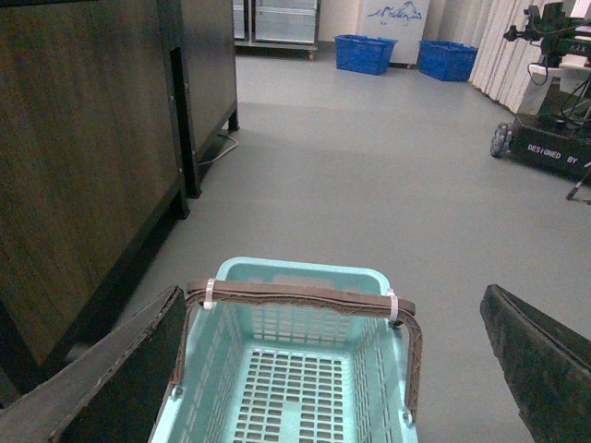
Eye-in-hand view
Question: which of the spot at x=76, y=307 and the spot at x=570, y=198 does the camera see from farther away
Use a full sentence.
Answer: Looking at the spot at x=76, y=307 and the spot at x=570, y=198, the one further back is the spot at x=570, y=198.

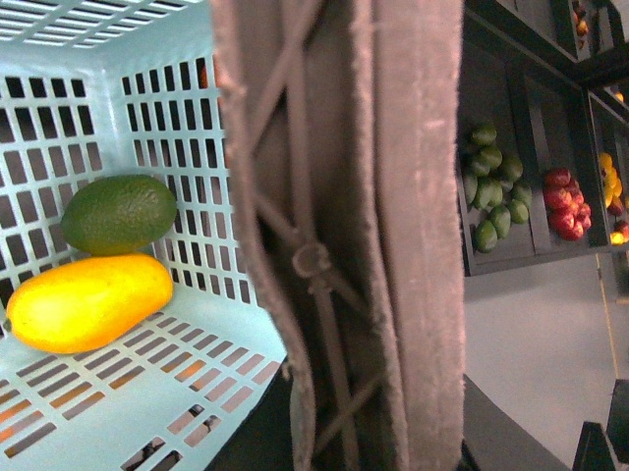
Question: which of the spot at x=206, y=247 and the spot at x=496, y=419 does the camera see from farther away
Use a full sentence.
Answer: Looking at the spot at x=206, y=247 and the spot at x=496, y=419, the one further back is the spot at x=206, y=247.

